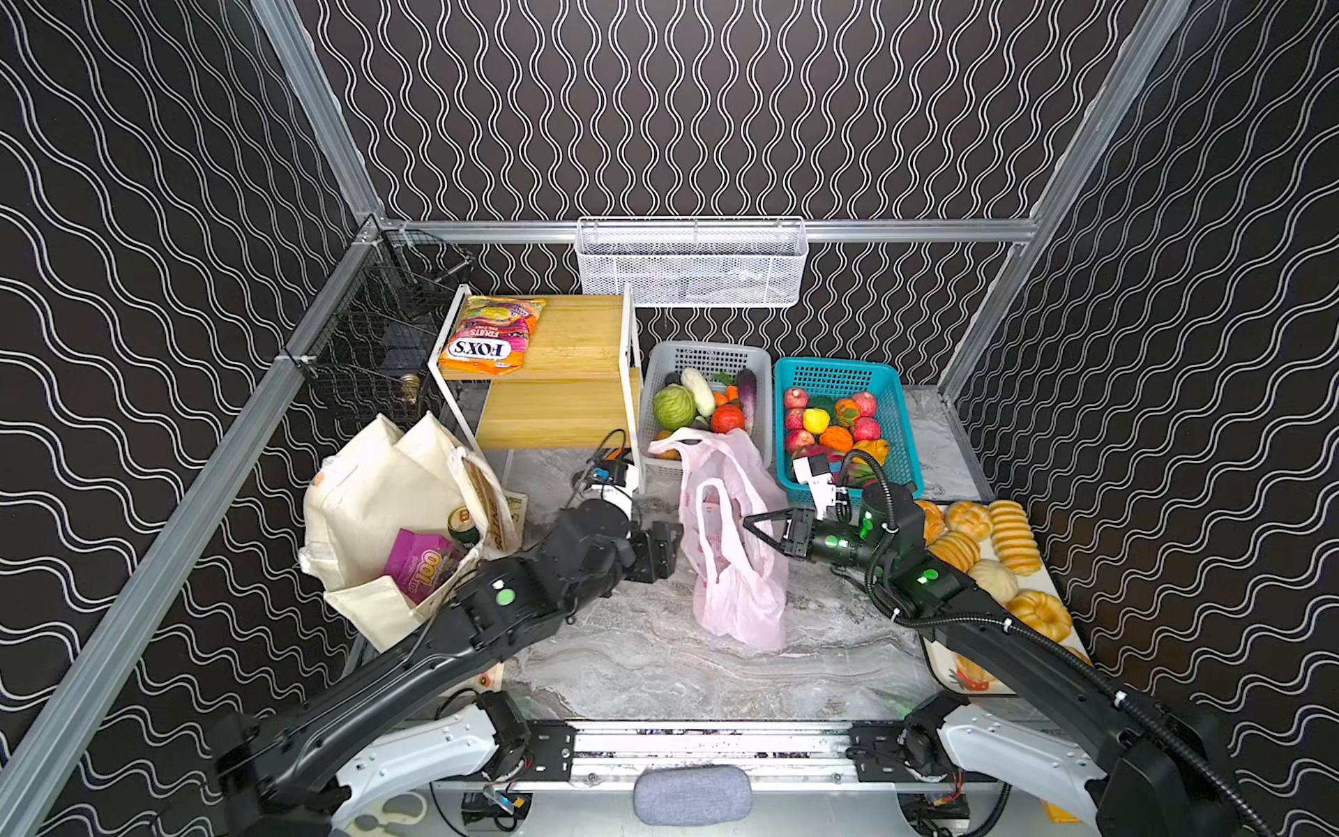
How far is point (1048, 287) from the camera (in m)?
0.94
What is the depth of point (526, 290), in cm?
107.9
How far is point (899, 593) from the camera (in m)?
0.59
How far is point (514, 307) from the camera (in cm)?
83.1
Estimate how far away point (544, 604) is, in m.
0.49
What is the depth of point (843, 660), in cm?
84.5
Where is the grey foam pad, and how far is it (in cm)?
(662, 794), 70.1 cm
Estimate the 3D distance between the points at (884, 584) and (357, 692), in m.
0.54
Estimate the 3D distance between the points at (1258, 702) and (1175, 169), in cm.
66.7
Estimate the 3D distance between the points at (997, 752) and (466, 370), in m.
0.83
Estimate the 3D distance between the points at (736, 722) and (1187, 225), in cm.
91.4
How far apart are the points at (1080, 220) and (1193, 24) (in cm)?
26.0
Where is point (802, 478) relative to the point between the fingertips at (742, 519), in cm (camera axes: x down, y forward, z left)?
-6.0, -2.5, -7.9
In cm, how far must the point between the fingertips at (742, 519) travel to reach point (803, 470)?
11.0
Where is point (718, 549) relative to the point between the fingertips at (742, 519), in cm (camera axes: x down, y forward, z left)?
1.8, -11.3, 4.4
